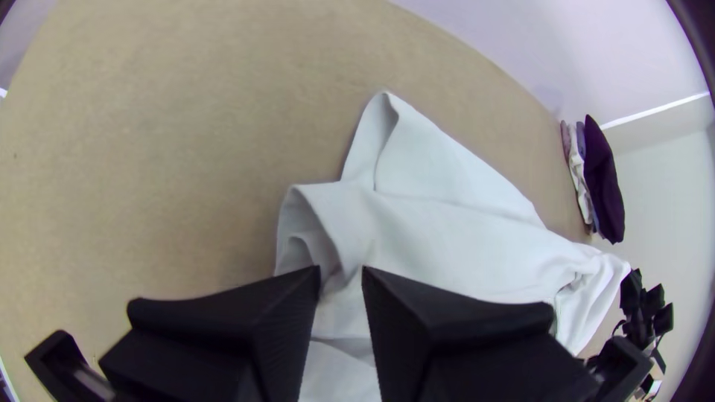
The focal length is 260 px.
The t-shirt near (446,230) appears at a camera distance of 166 mm.
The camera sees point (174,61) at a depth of 120 mm.
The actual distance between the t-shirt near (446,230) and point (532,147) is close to 306 mm.
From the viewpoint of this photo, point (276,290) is 71 mm away.
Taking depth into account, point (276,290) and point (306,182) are 88 mm apart.
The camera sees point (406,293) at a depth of 69 mm.
